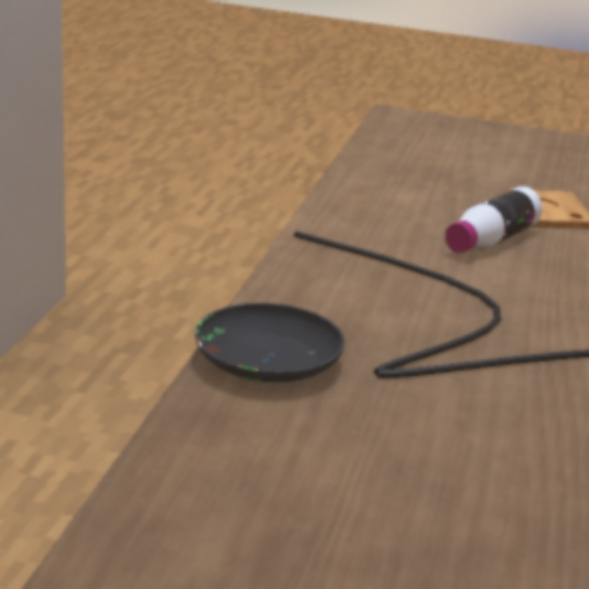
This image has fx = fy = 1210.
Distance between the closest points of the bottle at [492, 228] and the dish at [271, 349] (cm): 23 centimetres
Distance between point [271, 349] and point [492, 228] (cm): 31 centimetres
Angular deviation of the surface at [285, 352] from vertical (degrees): 90 degrees
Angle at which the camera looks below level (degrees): 25 degrees
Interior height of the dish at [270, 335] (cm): 2 centimetres
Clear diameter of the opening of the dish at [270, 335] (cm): 11 centimetres
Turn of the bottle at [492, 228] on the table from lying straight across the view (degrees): 51 degrees
